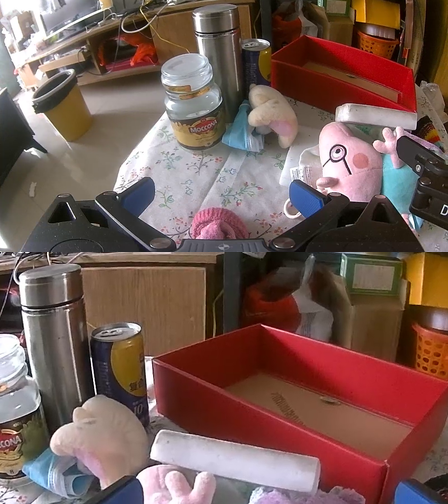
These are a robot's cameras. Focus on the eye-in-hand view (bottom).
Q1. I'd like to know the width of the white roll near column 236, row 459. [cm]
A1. The white roll near column 236, row 459: about 2.0 centimeters.

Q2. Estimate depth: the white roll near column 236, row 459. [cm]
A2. It's about 21.0 centimeters away.

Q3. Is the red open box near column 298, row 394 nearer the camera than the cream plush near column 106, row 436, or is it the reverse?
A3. The cream plush is nearer the lens.

